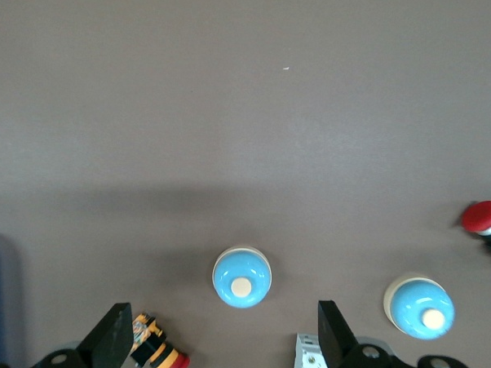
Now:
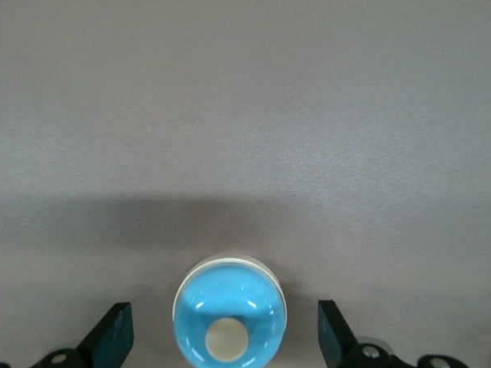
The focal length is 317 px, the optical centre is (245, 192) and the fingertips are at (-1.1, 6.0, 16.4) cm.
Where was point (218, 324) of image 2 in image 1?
[236, 280]
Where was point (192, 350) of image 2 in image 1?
[224, 293]
